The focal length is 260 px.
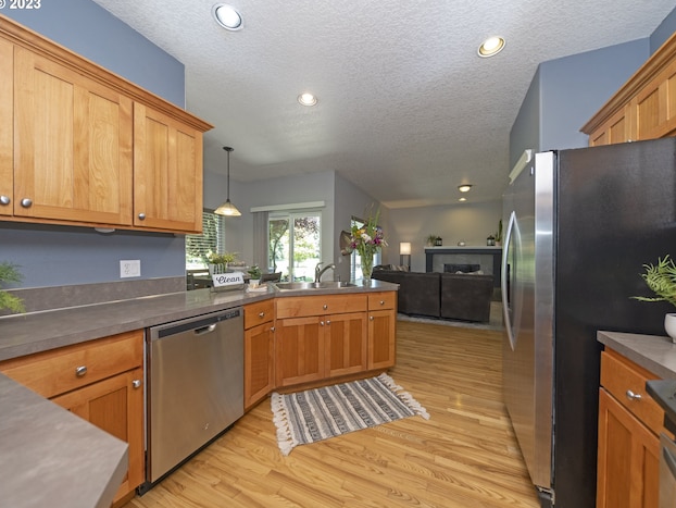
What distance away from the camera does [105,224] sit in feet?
4.95

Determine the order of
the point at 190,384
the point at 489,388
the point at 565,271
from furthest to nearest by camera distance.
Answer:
the point at 489,388
the point at 190,384
the point at 565,271

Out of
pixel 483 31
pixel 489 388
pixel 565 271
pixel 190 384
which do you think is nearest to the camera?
pixel 565 271

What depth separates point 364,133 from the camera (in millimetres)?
3441

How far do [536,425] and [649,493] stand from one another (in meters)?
0.47

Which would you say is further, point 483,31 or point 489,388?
point 489,388

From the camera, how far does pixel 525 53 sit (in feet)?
6.62

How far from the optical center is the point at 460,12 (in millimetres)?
1674

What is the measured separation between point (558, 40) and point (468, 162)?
264cm

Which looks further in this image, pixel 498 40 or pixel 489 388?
pixel 489 388

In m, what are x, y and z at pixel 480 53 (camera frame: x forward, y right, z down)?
(2.02, 1.09, -1.52)

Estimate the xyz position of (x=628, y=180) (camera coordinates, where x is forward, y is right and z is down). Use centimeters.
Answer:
(119, 131, -33)

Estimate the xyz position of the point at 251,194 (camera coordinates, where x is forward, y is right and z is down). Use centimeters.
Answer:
(562, -182, -126)

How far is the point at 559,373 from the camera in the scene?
1.28 meters

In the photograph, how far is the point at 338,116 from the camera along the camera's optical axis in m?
3.04

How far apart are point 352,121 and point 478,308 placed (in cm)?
365

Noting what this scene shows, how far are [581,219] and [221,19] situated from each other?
2411mm

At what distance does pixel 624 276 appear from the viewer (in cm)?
120

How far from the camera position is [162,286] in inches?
80.2

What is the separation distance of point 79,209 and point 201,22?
1436 mm

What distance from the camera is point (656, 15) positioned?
66.4 inches

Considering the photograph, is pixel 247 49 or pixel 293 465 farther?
pixel 247 49

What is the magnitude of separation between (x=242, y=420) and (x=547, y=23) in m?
3.45
